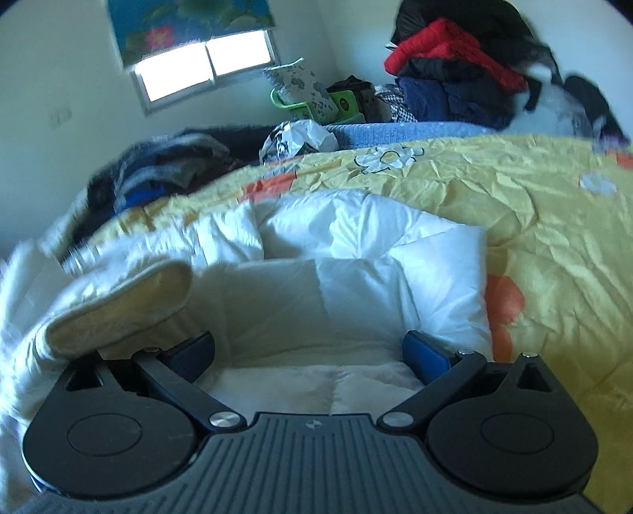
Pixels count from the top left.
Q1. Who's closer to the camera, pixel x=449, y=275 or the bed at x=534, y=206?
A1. Pixel x=449, y=275.

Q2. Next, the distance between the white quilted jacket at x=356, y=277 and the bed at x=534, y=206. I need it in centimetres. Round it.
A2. 20 centimeters.

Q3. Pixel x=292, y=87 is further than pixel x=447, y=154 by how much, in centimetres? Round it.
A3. 133 centimeters.

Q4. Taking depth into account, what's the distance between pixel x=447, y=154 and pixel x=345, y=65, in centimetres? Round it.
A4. 234 centimeters.

